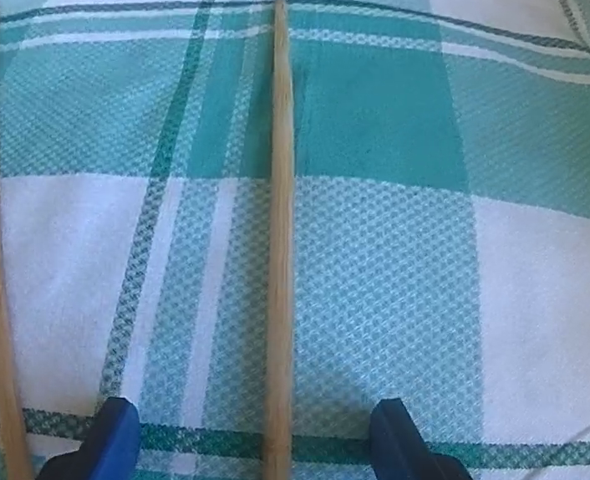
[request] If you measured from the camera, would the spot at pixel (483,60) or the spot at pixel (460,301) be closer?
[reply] the spot at pixel (460,301)
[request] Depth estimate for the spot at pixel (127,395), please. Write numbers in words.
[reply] five inches
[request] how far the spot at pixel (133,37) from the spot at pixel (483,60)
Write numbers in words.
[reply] six inches
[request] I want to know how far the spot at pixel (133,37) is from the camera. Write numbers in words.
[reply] eight inches
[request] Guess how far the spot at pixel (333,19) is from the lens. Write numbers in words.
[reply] eight inches
